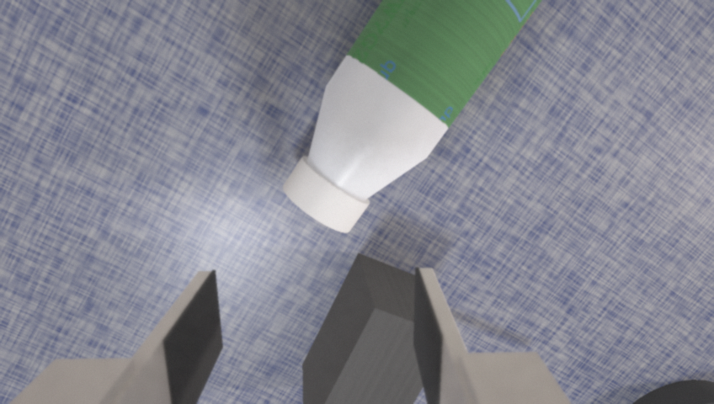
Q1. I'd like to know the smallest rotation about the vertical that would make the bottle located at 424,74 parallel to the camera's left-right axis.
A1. Approximately 55°.

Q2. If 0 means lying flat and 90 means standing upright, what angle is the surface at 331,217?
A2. Approximately 12°.

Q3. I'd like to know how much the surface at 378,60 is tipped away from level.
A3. Approximately 41°.

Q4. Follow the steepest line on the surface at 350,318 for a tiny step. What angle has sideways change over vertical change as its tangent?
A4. Approximately 0°.

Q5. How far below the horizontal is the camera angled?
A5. Approximately 71°.

